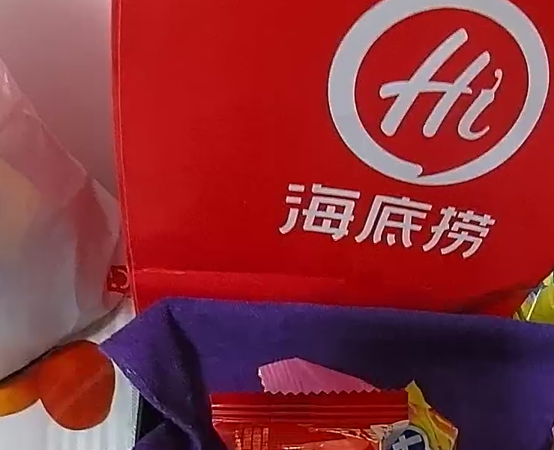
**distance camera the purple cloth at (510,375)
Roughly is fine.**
0.24 m.

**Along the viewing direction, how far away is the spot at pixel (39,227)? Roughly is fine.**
0.18 m.

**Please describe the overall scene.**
A bright red panel with a white round "Hi" logo and the Chinese characters 海底捞 stands at the back. In front of it is a purple cloth with small, colorful wrapped packets resting on it. A pale, translucent bag-like item sits at the left, above a white surface with orange and red round shapes.

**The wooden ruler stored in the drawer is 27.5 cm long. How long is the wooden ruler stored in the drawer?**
The wooden ruler is 27.5 cm long.

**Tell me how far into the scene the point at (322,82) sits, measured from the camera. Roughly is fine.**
0.15 m.

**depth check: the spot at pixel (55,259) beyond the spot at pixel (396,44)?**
Yep.

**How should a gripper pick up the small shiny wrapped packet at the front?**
Pinch it gently by its crimped edge so that the wrapper doesn't tear and the contents aren't crushed.

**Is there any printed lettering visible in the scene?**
Yes, there is printed lettering in view.

